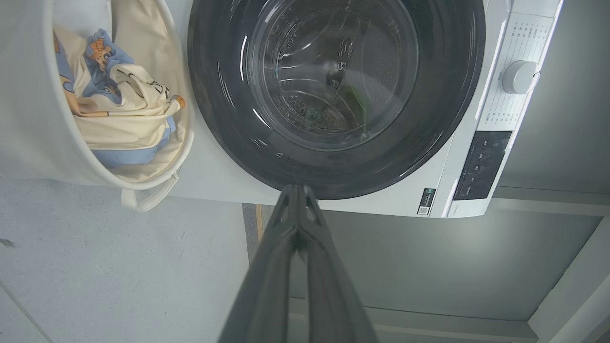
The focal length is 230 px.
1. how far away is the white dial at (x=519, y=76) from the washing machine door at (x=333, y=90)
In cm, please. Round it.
Approximately 32 centimeters.
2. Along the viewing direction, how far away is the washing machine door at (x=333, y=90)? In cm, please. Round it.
Approximately 47 centimeters.
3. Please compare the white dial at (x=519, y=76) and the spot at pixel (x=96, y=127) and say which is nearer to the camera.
The spot at pixel (x=96, y=127).
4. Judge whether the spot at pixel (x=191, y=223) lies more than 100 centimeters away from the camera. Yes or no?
No.
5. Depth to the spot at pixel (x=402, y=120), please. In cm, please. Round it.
Approximately 44 centimeters.
